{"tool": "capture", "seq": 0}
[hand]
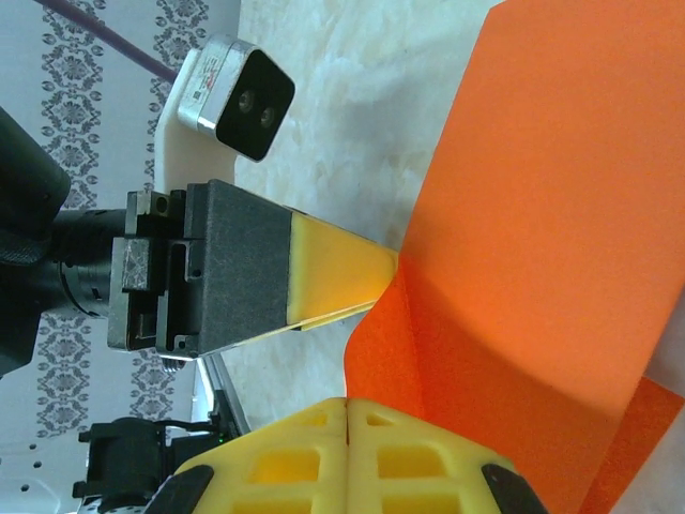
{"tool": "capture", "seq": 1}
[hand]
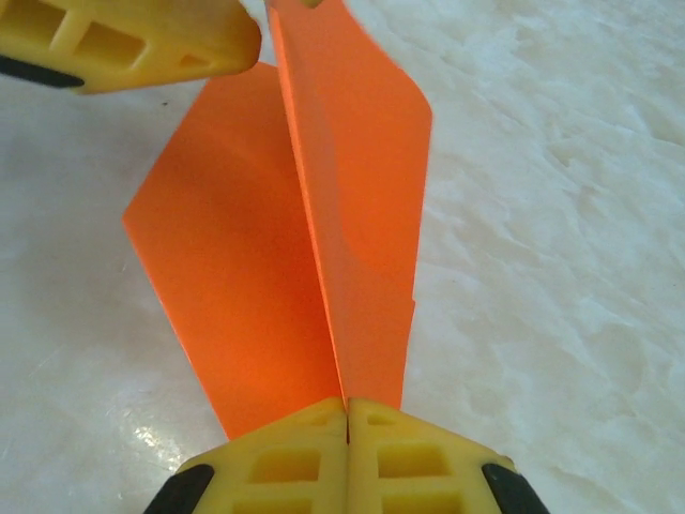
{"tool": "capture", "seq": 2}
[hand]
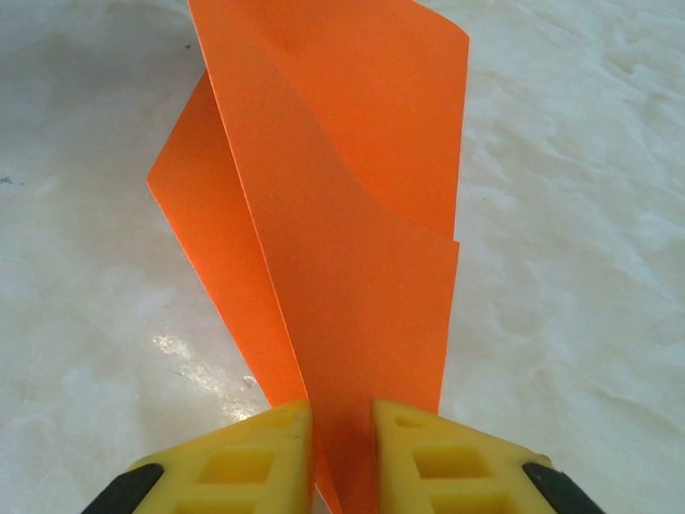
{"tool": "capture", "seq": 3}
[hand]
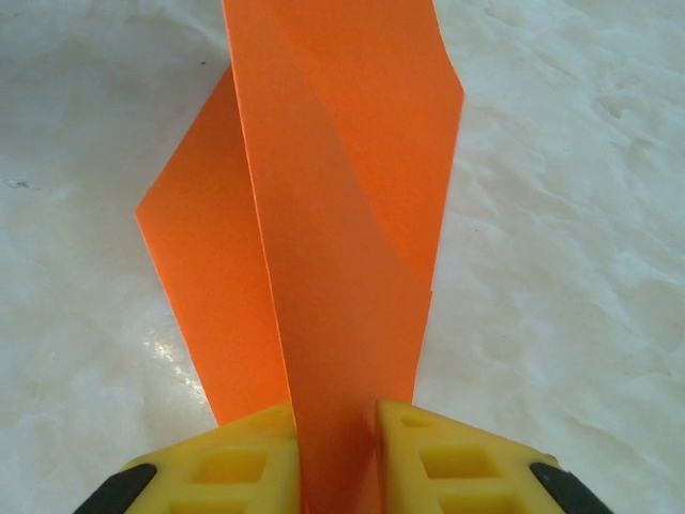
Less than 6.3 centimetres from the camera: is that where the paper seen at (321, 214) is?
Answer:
No.
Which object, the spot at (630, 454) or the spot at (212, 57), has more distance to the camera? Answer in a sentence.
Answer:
Out of the spot at (630, 454) and the spot at (212, 57), the one further from the camera is the spot at (212, 57).
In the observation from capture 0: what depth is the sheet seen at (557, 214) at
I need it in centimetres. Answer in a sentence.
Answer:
From where the picture was taken, the sheet seen at (557, 214) is about 11.5 centimetres away.
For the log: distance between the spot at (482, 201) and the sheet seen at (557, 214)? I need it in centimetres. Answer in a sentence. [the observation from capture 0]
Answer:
The straight-line distance between the spot at (482, 201) and the sheet seen at (557, 214) is 2.9 centimetres.
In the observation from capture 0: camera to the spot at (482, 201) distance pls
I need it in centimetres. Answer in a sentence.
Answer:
The distance between the camera and the spot at (482, 201) comes out to 14.0 centimetres.
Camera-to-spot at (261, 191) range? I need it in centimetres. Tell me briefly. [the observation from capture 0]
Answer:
The spot at (261, 191) sits 43.0 centimetres from the camera.
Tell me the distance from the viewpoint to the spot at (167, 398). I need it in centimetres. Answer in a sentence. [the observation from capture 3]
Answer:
The distance between the camera and the spot at (167, 398) comes out to 11.1 centimetres.
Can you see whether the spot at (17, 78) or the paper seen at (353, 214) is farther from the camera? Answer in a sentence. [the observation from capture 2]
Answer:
For the spot at (17, 78) versus the paper seen at (353, 214), the deeper object is the spot at (17, 78).
